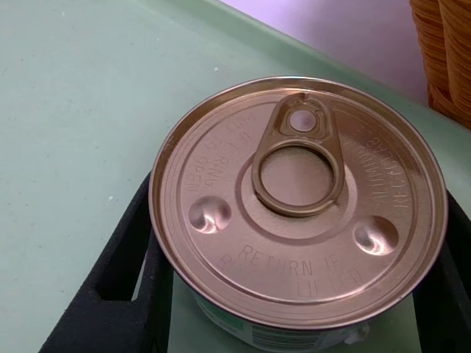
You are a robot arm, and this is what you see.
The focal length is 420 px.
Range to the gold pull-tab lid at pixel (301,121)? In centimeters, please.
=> I'd say 10.3 centimeters.
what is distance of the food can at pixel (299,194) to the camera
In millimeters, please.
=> The depth is 94 millimeters.
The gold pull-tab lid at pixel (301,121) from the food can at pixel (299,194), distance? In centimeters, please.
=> It's about 2.0 centimeters.
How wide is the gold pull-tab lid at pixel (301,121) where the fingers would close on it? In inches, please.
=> I'd say 0.8 inches.
